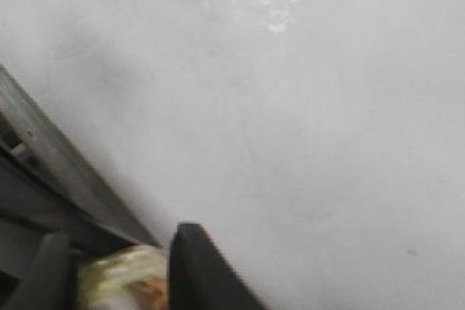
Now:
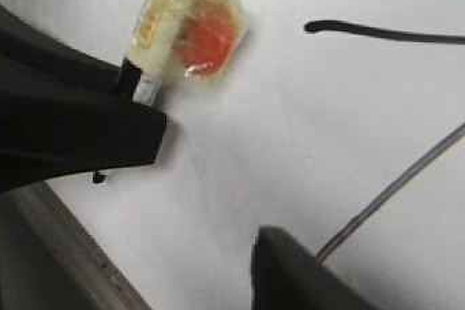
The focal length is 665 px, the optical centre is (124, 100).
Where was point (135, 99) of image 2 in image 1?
moved
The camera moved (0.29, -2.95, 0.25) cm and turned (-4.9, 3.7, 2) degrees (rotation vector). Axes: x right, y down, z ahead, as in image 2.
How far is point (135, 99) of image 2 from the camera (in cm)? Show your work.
Same point in image 1: it moved, so can't triangulate
Depth by eye ≈ 23.2 cm
